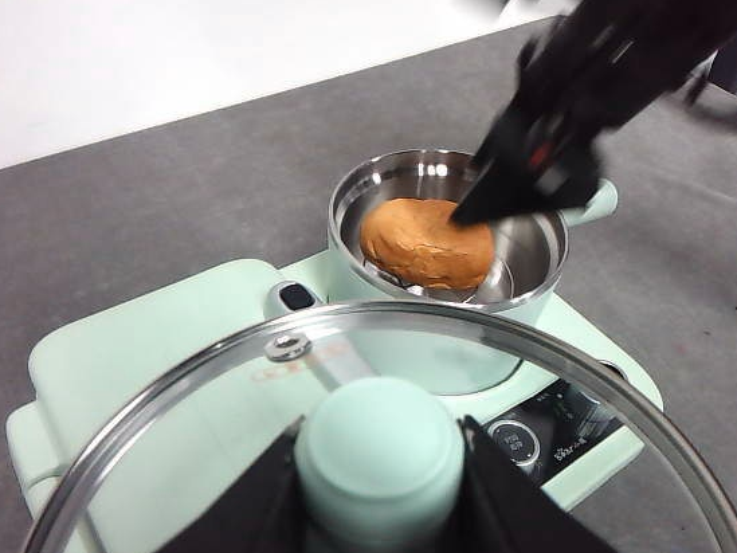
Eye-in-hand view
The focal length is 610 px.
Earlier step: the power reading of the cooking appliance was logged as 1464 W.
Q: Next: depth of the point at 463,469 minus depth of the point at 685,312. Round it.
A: about -45 centimetres
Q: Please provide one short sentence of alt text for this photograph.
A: A transparent lid is in front of a pale green cooking appliance and a pot containing a rounded orange-brown item.
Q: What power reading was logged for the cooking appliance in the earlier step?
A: 1464 W
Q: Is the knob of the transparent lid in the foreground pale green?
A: Yes, it is pale green.
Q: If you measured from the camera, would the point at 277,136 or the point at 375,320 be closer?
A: the point at 375,320
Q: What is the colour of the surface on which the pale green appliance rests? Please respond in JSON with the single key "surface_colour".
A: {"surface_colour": "grey"}
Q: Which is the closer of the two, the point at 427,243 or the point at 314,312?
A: the point at 314,312
